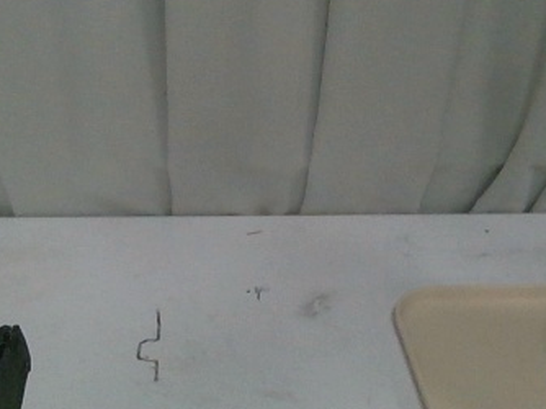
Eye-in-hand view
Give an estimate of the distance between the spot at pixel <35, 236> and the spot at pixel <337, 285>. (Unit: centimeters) The distance separating the spot at pixel <35, 236> and the spot at pixel <337, 285> is roughly 26.8 cm.
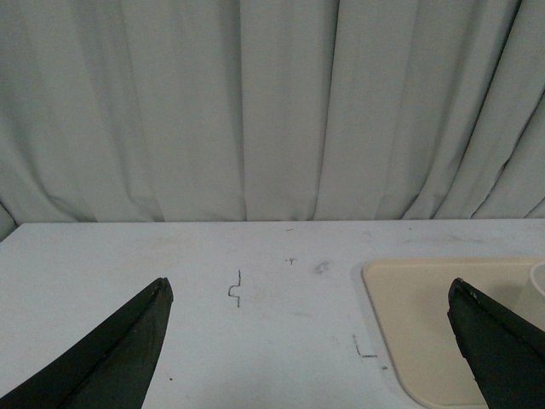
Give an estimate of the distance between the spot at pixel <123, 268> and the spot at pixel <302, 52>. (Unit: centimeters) The distance separating the spot at pixel <123, 268> and the spot at pixel <302, 52> is roughly 39.1 cm.
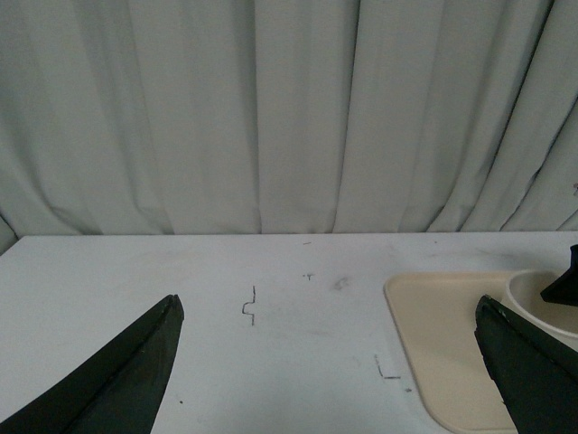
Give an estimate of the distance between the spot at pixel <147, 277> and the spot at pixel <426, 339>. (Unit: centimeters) The distance separating the spot at pixel <147, 277> and the spot at pixel <426, 339> is roughly 37.8 cm.
